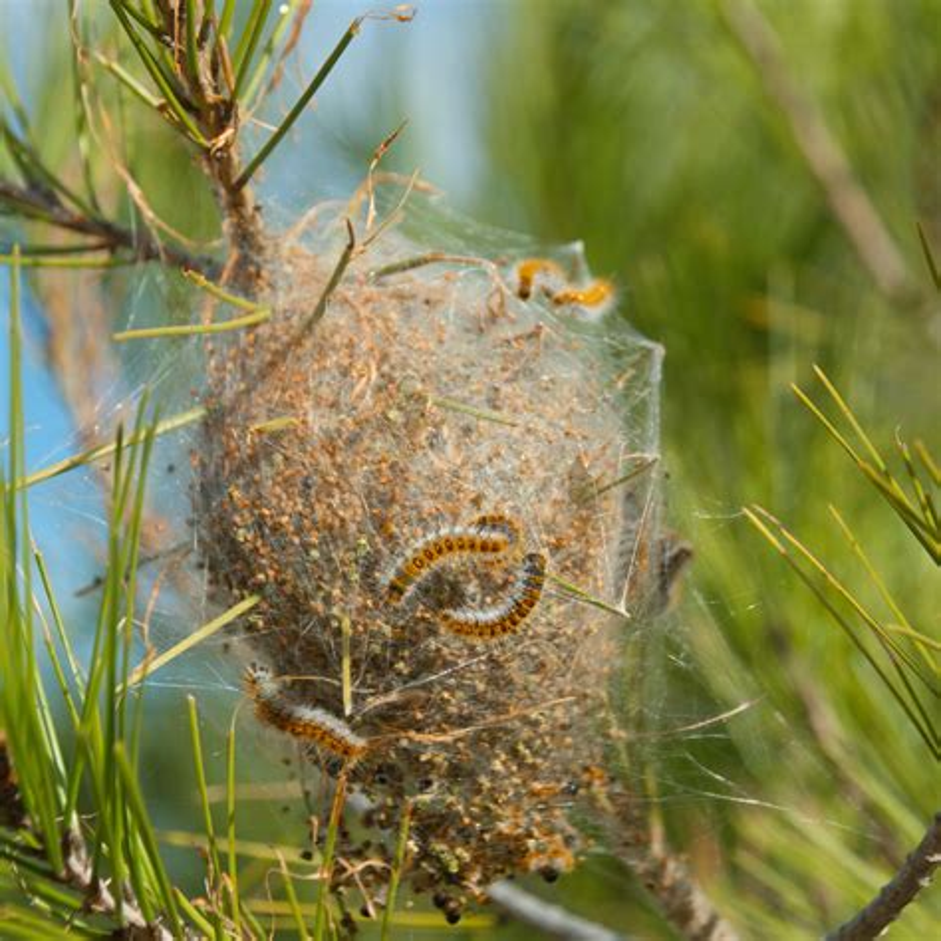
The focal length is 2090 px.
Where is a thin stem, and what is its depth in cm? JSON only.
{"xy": [298, 104], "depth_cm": 39.2}
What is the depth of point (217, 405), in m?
0.45
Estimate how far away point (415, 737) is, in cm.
41.7
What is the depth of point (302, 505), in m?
0.42
